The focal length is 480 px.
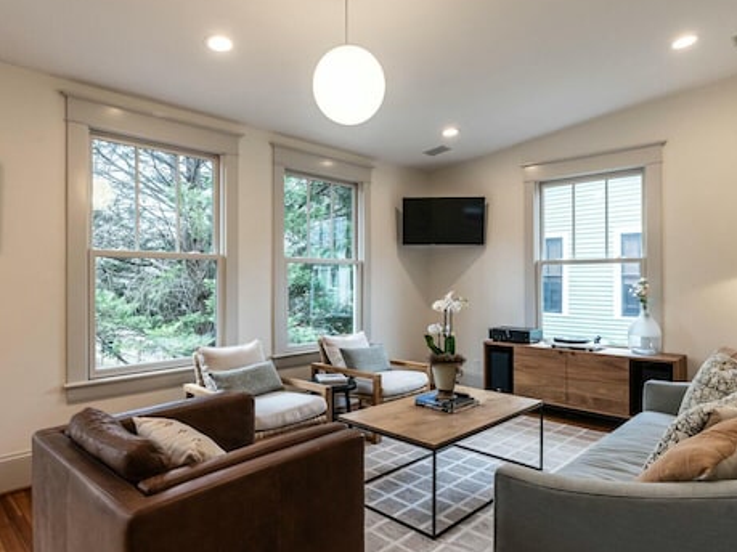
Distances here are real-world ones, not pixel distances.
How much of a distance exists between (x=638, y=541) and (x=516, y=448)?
7.88ft

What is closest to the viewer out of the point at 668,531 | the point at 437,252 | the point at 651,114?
the point at 668,531

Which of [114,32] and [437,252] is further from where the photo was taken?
[437,252]

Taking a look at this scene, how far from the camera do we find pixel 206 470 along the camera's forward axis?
4.72 feet

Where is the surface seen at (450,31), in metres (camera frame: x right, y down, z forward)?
(0.49, -1.47, 2.86)

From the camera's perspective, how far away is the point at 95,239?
3228 millimetres

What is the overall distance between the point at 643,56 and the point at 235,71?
9.20ft

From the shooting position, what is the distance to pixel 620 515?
1.31m

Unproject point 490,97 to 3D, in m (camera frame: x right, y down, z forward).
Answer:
(0.97, -1.43, 3.82)

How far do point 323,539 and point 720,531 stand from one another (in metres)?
1.14

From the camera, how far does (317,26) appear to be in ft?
8.86

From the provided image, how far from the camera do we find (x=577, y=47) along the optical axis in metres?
3.14

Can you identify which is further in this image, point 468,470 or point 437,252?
point 437,252

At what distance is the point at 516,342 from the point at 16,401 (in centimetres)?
392

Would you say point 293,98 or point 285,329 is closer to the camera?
point 293,98

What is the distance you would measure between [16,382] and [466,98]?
3.69 meters

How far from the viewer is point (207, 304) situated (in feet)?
12.5

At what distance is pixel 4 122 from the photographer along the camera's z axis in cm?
278

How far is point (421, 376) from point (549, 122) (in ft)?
8.58

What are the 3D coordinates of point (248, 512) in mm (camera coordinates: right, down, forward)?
(-358, 702, 1426)

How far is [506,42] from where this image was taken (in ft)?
9.95

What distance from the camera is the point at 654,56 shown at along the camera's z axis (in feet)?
11.0

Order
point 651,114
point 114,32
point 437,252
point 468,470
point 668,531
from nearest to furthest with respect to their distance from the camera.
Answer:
point 668,531, point 114,32, point 468,470, point 651,114, point 437,252
